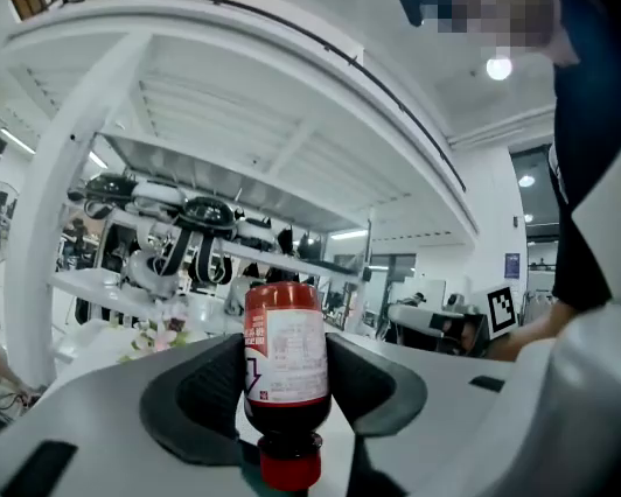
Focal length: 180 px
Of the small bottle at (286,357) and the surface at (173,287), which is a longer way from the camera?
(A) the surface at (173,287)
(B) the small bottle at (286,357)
A
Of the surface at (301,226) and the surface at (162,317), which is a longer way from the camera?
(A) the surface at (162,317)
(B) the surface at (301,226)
B
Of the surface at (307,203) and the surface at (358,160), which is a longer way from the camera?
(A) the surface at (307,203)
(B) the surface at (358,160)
B
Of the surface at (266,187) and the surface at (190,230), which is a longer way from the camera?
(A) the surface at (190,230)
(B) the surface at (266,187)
B
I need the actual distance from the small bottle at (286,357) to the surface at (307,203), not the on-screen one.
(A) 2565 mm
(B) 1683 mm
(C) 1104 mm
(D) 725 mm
C
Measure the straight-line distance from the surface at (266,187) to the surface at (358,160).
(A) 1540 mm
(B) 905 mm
A
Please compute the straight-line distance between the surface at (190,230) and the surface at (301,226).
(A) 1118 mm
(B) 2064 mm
A
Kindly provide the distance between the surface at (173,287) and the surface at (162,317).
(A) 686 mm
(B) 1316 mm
A
